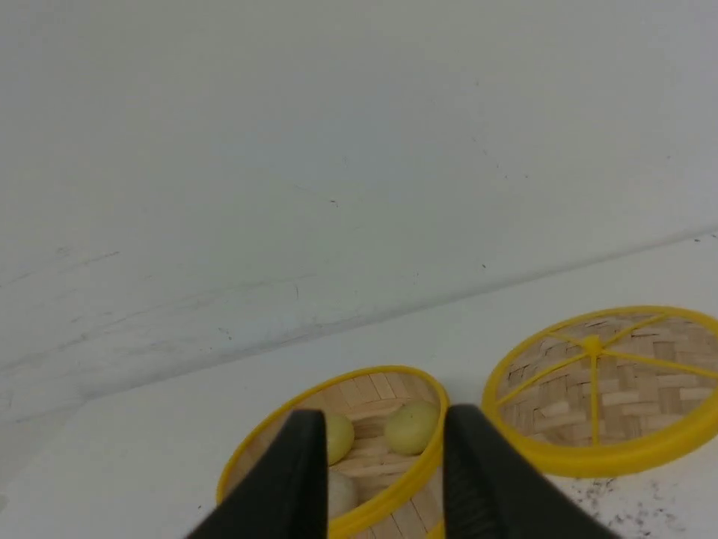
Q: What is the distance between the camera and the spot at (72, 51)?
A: The range from the camera to the spot at (72, 51) is 86.9 centimeters.
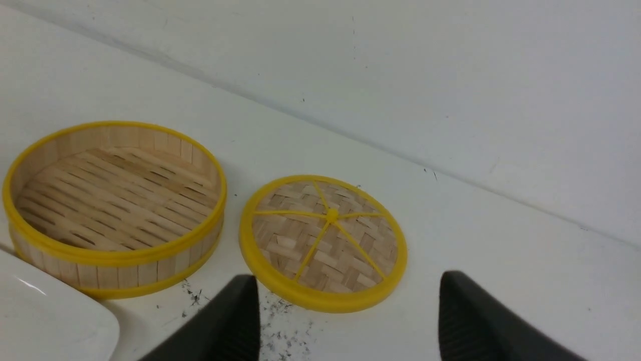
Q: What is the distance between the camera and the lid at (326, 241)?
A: The range from the camera to the lid at (326, 241) is 55.3 centimeters.
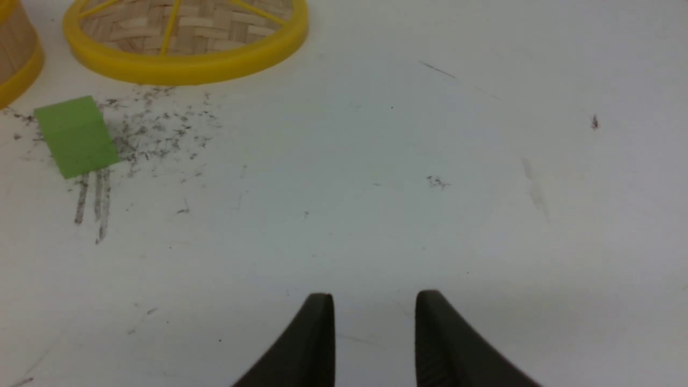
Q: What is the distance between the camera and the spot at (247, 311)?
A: The range from the camera to the spot at (247, 311) is 24.5 centimeters.
